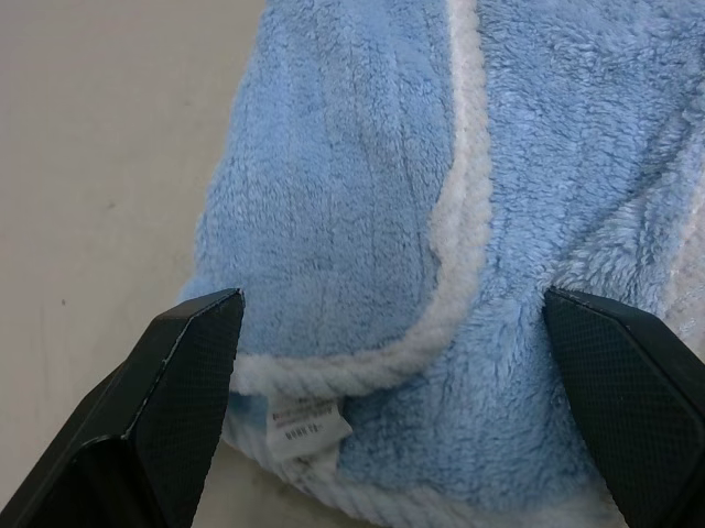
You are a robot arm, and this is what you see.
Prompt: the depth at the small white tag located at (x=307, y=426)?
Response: 9.2 centimetres.

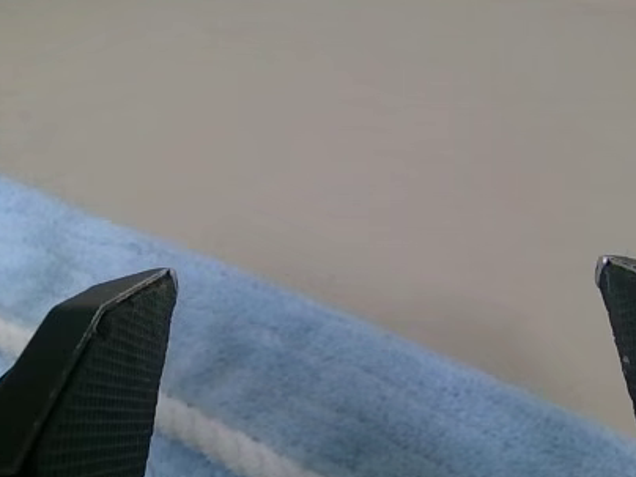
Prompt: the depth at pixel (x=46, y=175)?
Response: 29.2 centimetres.

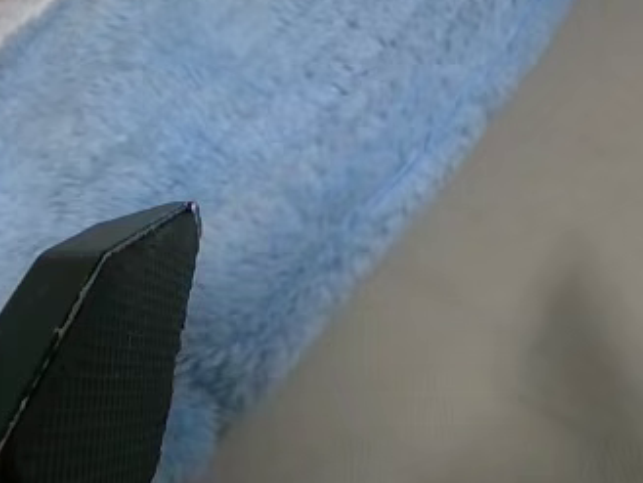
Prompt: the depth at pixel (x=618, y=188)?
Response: 14.7 centimetres.

